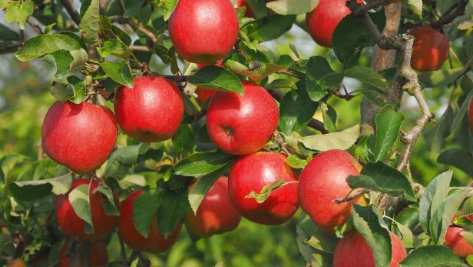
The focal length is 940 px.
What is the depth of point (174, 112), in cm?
110.1
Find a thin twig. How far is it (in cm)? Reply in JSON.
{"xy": [350, 196], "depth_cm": 94.9}
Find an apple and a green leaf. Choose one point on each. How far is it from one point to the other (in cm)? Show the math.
Apple: at (327, 188), depth ~ 97.9 cm
Green leaf: at (51, 47), depth ~ 105.2 cm
Gap in the image plane ~ 33.7 cm
Depth gap = 105.2 - 97.9 = 7.3 cm
Total distance = sqrt(gap in the image plane**2 + depth gap**2) = sqrt(33.7**2 + 7.3**2) = 34.5 cm
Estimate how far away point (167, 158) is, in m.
1.38
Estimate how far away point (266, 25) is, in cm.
122.0
